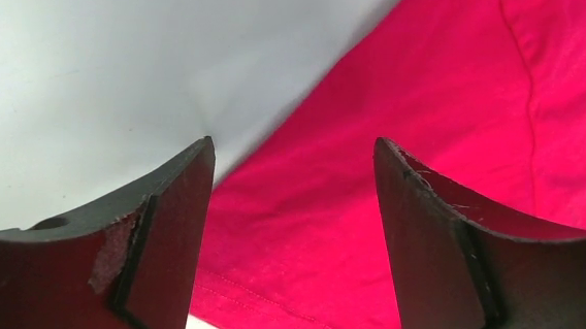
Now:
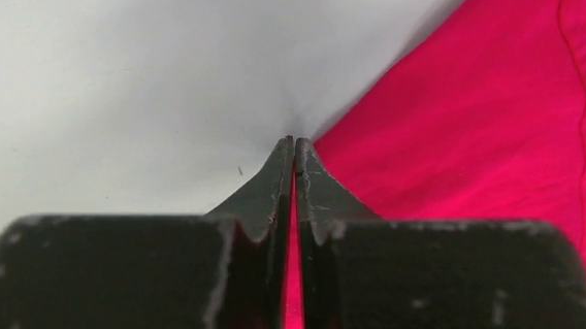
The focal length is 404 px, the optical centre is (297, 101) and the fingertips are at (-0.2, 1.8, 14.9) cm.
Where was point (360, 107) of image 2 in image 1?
[304, 107]
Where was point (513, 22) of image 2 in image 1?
[455, 12]
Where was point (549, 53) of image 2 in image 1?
[493, 40]
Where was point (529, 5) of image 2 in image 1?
out of view
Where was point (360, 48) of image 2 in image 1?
[302, 48]
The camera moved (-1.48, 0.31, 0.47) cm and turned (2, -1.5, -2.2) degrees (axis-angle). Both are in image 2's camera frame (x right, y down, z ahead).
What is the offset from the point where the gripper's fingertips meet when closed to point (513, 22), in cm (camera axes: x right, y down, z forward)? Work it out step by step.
In image 1: (455, 12)
Lens distortion: small
With the camera's turn undone = (455, 12) rotated by (-2, 1.5, 2.2) degrees = (469, 32)
Disparity in x = 469 - 513 = -44 px
Pixels from centre = 469 - 297 = 172 px
Depth = (focal length * move right - pixels from centre * move ahead) / disparity = (404 * (-1.48) - 172 * 0.47) / (-44) = (-597.92 - 80.84) / (-44) = -678.76 / (-44) = 15.4 cm
Right of the camera = (x - centre x) * depth / focal length = (513 - 297) * 15.4 / 404 = 8.2 cm
Down from the camera = (y - centre y) * depth / focal length = (22 - 101) * 15.4 / 404 = -3.0 cm
From the fingertips = (right, down, depth) - fingertips = (8.2, -3.0, 15.4) - (-0.2, 1.8, 14.9) = (8.4, -4.8, 0.5) cm
Would closing now pinch that exact spot? no
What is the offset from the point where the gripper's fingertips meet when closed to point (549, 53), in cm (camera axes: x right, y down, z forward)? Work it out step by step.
In image 1: (493, 40)
Lens distortion: small
With the camera's turn undone = (493, 40) rotated by (-2, 1.5, 2.2) degrees = (507, 61)
Disparity in x = 507 - 549 = -42 px
Pixels from centre = 507 - 297 = 210 px
Depth = (focal length * move right - pixels from centre * move ahead) / disparity = (404 * (-1.48) - 210 * 0.47) / (-42) = (-597.92 - 98.7) / (-42) = -696.62 / (-42) = 16.6 cm
Right of the camera = (x - centre x) * depth / focal length = (549 - 297) * 16.6 / 404 = 10.4 cm
Down from the camera = (y - centre y) * depth / focal length = (53 - 101) * 16.6 / 404 = -2.0 cm
From the fingertips = (right, down, depth) - fingertips = (10.4, -2.0, 16.6) - (-0.2, 1.8, 14.9) = (10.6, -3.8, 1.7) cm
Would closing now pinch that exact spot? no
